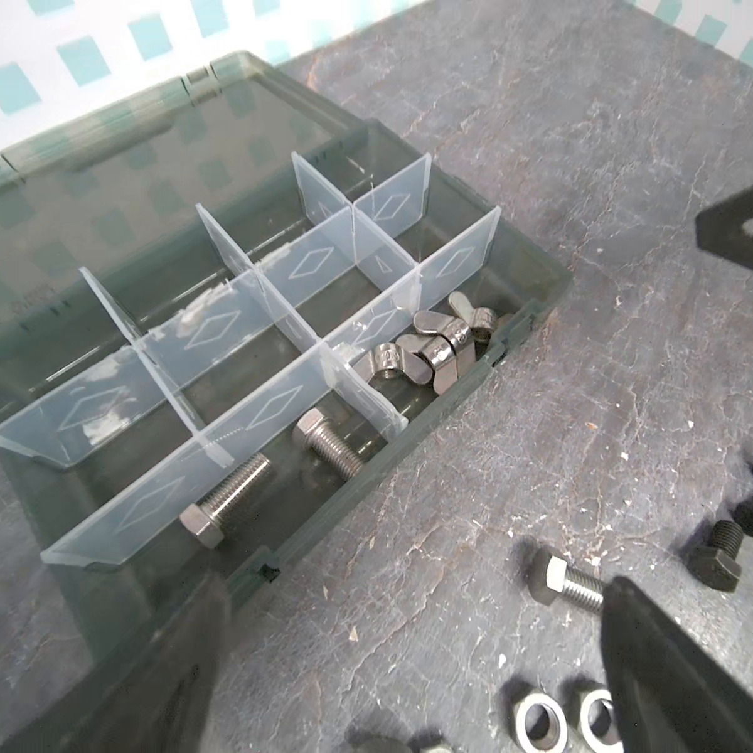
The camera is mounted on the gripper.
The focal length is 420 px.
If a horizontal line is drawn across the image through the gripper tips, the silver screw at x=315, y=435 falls above it.
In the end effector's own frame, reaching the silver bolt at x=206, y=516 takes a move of 0.101 m left, 0.073 m down and 0.098 m forward.
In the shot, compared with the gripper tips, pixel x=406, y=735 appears lower.
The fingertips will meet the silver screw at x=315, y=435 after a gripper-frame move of 0.051 m left, 0.053 m down and 0.136 m forward.
